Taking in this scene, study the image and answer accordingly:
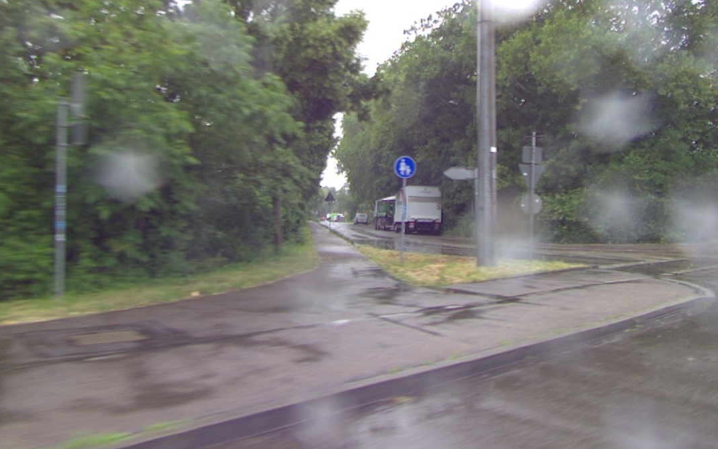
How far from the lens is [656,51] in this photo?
34.6 metres

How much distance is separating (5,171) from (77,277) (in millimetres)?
1918

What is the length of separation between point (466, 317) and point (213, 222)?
36.2 feet

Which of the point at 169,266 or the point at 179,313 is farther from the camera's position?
the point at 169,266

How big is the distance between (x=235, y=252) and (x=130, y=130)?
25.5 ft

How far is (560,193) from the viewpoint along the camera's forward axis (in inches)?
1387

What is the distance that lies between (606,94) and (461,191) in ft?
33.9

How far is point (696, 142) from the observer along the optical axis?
124 feet

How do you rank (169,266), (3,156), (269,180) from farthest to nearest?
(269,180) > (169,266) > (3,156)

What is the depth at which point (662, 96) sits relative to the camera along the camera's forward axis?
35186 millimetres

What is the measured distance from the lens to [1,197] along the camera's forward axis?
31.6 ft

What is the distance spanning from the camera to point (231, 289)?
37.9 feet

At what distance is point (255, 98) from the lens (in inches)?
469

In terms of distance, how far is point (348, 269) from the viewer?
16.6m

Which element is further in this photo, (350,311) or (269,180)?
(269,180)

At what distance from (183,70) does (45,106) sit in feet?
9.14

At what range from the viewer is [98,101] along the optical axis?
33.1 ft

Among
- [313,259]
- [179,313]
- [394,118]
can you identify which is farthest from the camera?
[394,118]

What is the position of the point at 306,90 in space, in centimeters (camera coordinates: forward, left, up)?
(2421, 195, 475)

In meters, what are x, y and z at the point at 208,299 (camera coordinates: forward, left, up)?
(10.02, 2.32, -1.10)

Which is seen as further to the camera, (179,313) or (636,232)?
(636,232)

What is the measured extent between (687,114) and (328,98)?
22317mm

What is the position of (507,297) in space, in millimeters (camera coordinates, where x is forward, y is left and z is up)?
(11098, -2389, -1139)
